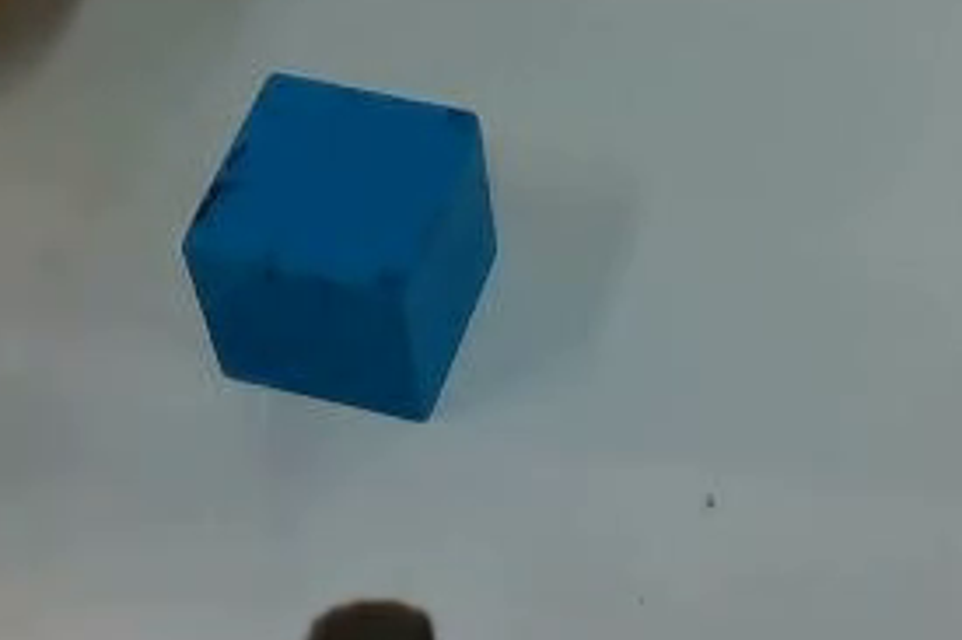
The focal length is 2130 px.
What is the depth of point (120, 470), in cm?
45.7
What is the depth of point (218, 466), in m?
0.456
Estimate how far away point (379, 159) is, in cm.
44.1
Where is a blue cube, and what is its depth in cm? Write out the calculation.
Position in the image: (341, 236)
Edges: (305, 395), (375, 95)
Size in the image = sqrt((375 - 305)**2 + (395 - 95)**2) = 308 px
Real size ~ 6.7 cm
Depth = focal length * real size / size in the image = 2130 * 6.7 / 308 = 46.3 cm
